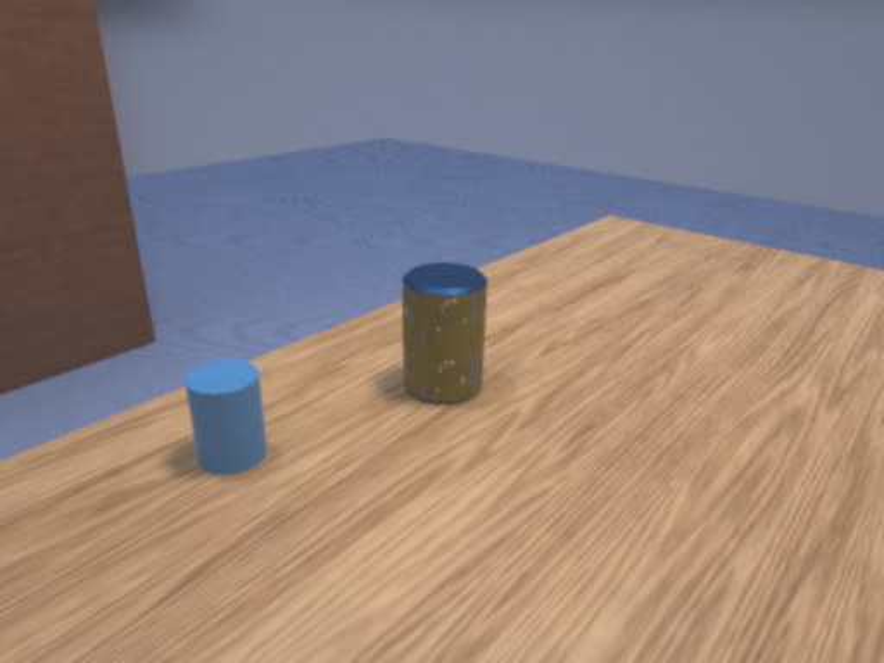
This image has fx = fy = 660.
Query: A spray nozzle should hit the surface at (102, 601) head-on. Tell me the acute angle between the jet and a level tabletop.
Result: Around 90°
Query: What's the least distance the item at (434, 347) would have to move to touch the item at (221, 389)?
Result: Around 136 mm
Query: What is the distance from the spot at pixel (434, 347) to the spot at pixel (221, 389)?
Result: Around 179 mm
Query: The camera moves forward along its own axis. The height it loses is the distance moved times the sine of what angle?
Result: Around 25°
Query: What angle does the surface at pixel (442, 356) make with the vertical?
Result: Around 0°
